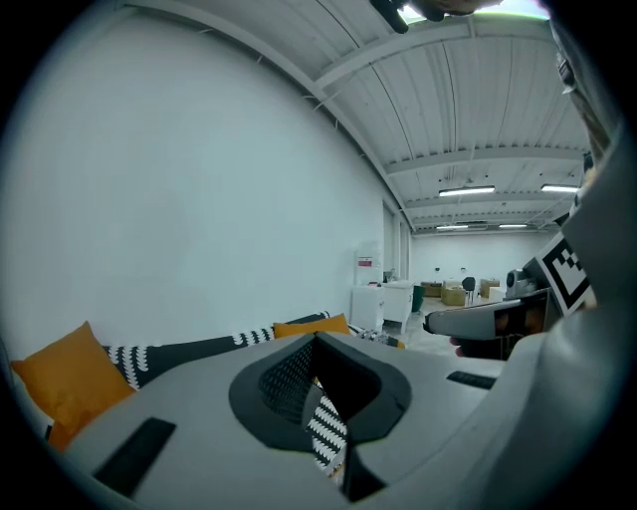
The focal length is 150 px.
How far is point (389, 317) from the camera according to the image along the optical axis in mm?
2297

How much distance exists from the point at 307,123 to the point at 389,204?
287.2cm

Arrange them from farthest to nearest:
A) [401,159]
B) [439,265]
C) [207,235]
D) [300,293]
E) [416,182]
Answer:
[439,265], [416,182], [401,159], [300,293], [207,235]

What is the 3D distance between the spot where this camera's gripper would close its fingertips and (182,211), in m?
0.808

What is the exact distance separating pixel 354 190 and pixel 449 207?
3.993 meters

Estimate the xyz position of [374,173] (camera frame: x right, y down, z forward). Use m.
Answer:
(1.056, -1.538, 2.529)

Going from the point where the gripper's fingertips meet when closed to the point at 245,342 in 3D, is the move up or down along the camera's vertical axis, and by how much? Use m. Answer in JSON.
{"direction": "down", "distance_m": 0.412}

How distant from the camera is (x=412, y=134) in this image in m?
1.618

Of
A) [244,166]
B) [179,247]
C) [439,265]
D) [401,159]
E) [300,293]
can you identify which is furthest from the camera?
[439,265]

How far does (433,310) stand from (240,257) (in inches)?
176.88

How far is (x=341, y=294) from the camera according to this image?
1529 mm

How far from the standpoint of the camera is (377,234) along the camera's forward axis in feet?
7.951

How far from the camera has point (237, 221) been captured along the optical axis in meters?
0.753

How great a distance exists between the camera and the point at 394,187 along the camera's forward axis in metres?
2.816

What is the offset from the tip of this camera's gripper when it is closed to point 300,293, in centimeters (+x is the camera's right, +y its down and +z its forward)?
(-14.5, 22.9, 98.3)

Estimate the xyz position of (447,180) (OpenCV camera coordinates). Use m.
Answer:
(2.820, -1.638, 2.491)

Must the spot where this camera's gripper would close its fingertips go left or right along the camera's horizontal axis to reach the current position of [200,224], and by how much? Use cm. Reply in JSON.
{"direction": "left", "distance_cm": 57.5}

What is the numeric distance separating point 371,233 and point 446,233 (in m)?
4.653

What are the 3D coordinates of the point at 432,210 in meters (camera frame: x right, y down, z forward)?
(3.651, -1.439, 4.043)

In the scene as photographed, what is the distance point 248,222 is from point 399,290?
237.4cm

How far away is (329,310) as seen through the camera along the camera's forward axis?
1367mm

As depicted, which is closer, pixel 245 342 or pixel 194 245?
pixel 194 245

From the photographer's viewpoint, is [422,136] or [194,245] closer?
[194,245]

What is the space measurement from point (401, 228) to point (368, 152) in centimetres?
339.8

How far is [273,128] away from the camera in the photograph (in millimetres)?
897

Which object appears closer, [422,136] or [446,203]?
[422,136]

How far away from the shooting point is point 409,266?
4891mm
